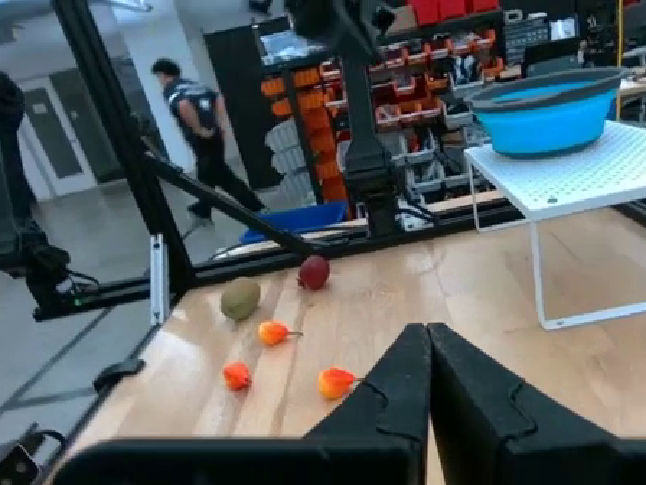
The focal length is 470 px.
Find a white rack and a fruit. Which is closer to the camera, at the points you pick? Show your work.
White rack: at (640, 163), depth ≈ 48.2 cm
Fruit: at (240, 298), depth ≈ 65.4 cm
Compare the depths: 48.2 < 65.4
Closer to the camera: white rack
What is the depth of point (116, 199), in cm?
493.0
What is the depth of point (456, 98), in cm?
221.7
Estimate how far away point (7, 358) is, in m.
2.645
